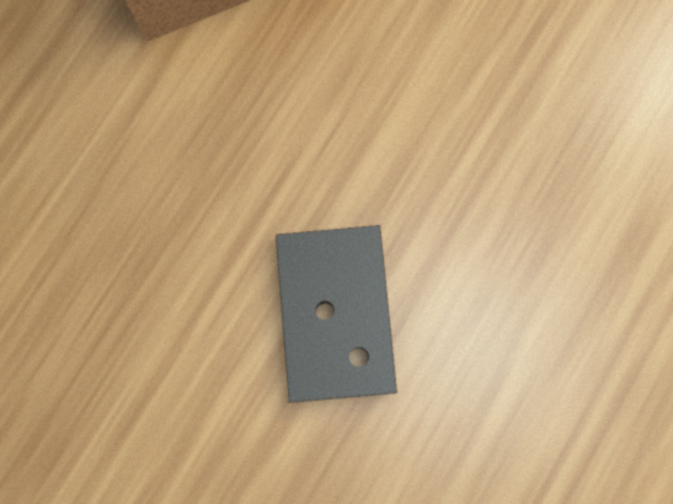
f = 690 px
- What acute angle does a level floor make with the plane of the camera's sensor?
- 11 degrees
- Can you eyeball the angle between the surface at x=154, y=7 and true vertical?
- 0 degrees
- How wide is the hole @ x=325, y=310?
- 0.3 inches
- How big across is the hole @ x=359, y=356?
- 0.3 inches
